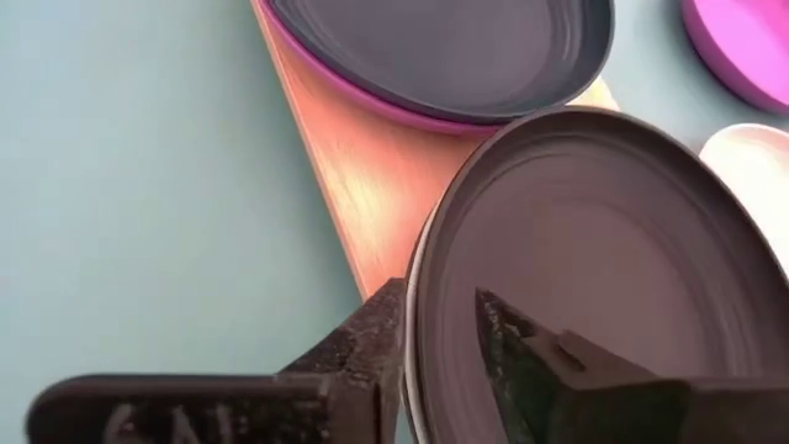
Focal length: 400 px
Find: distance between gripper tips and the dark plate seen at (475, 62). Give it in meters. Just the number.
0.140
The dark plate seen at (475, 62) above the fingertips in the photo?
yes
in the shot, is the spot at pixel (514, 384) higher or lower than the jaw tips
lower
